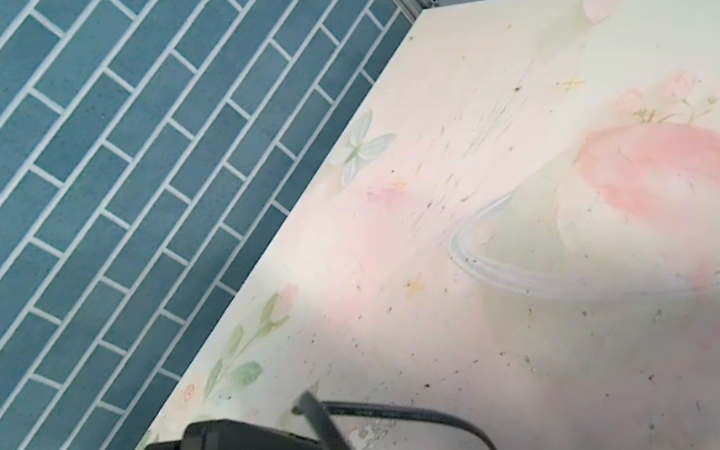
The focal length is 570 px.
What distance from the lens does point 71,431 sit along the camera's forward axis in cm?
72.8

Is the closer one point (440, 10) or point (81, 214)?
point (81, 214)

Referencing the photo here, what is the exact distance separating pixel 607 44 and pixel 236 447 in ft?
1.47

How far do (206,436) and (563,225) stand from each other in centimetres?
30.7

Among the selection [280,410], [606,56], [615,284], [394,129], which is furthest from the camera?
[394,129]

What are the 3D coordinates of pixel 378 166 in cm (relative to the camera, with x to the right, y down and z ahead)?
(2.6, -6.0, 65.0)

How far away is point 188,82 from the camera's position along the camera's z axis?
0.71 m

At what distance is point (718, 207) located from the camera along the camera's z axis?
13.11 inches

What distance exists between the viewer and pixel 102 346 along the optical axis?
2.385 feet

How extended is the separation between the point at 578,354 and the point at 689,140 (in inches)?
6.37

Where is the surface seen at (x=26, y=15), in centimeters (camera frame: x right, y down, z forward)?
(-33.8, -20.1, 62.6)

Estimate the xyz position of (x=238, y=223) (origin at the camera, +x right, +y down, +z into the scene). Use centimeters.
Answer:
(-15.6, 0.0, 78.1)

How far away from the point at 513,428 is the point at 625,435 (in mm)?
73

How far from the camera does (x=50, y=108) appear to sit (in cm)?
65.3

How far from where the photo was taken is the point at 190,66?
2.341ft

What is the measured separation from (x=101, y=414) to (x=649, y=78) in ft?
2.33

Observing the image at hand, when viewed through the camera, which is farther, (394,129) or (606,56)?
(394,129)

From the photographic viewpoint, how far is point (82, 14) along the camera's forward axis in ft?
2.13

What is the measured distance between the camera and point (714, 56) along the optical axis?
1.298 feet

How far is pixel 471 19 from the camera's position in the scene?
2.219 ft

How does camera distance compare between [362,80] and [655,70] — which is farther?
[362,80]

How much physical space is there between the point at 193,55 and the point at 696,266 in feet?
1.96

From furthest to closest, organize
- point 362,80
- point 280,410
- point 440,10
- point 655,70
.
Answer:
point 362,80
point 440,10
point 280,410
point 655,70
